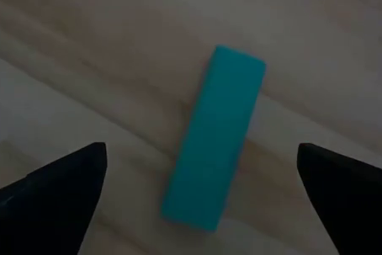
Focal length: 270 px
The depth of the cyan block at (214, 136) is 12 centimeters.
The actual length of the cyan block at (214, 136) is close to 8 centimeters.
